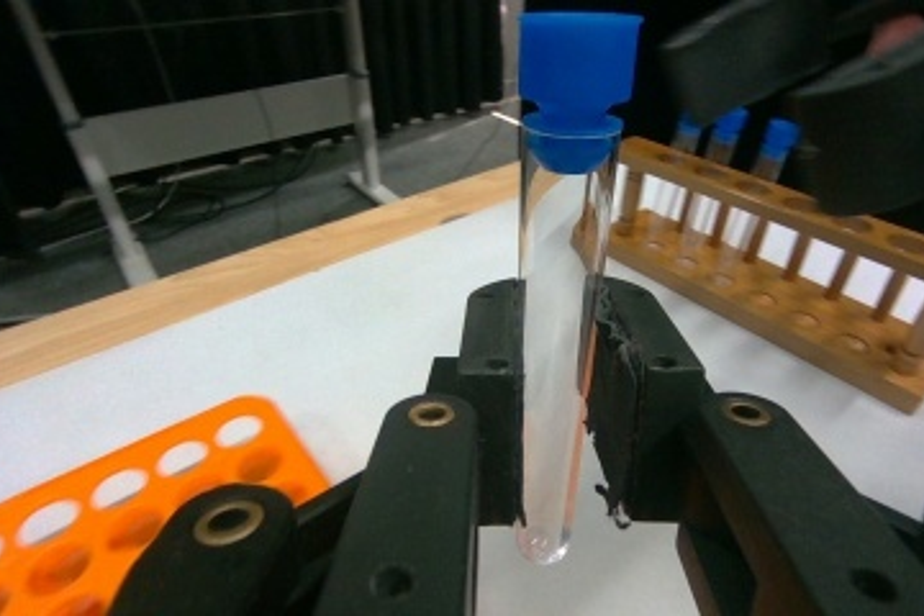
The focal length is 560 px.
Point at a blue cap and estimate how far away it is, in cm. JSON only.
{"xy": [576, 55], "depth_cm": 5.7}
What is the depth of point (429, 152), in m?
2.253
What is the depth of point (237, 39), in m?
1.758
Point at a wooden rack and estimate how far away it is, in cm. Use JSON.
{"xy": [889, 355], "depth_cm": 33.0}
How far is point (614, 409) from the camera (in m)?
0.084
